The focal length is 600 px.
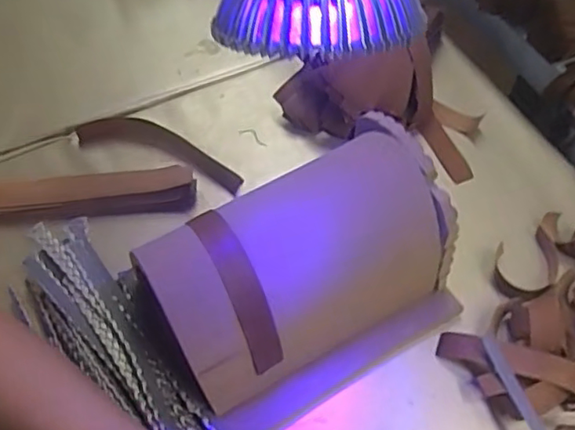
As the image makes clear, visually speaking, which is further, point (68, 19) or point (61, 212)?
point (68, 19)

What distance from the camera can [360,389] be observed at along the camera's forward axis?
1.403ft

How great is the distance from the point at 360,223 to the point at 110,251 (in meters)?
0.229

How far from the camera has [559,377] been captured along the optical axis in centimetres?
41.0

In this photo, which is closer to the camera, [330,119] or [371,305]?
[371,305]

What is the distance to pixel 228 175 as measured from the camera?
505 mm

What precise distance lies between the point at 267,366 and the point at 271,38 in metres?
0.231

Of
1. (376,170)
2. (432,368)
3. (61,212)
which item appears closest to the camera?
(376,170)

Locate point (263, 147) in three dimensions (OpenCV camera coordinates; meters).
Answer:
(-0.021, -0.060, 0.535)

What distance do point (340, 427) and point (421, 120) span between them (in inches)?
10.82

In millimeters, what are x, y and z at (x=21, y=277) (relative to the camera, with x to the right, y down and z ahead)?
(-205, 48, 455)

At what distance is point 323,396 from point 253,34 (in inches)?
10.86

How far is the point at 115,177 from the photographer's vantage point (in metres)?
0.493

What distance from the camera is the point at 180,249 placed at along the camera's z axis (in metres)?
0.364

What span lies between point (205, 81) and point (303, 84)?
0.369 feet

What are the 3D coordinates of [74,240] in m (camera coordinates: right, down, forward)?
(-0.162, 0.019, 0.450)

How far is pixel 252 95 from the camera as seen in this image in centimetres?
56.5

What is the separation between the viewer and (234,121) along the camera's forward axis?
549mm

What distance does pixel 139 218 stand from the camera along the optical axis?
49.6 cm

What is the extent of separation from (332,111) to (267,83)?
85mm

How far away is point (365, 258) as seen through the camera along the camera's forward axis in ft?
1.316

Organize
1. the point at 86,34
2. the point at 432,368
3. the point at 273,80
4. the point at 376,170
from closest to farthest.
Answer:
the point at 376,170
the point at 432,368
the point at 273,80
the point at 86,34
